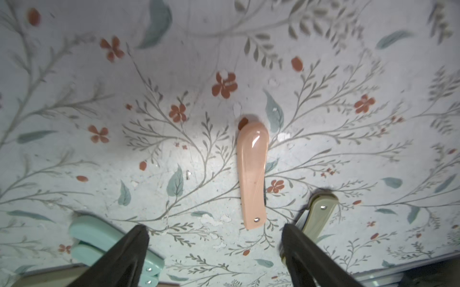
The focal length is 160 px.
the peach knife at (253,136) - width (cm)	2
